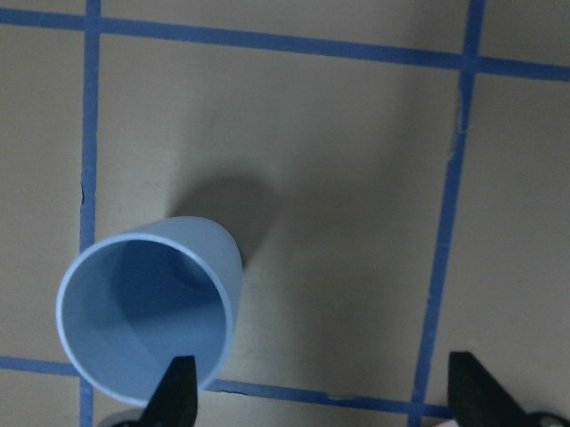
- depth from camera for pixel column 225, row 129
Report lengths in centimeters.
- Approximately 26.8 cm.
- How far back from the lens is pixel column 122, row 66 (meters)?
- 0.263 m, roughly.
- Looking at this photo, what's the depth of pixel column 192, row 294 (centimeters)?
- Around 28.9 cm.
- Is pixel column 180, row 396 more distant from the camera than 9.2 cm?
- yes
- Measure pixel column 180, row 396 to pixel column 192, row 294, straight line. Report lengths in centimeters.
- They're about 17.7 cm apart.
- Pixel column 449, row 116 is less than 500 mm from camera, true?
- yes
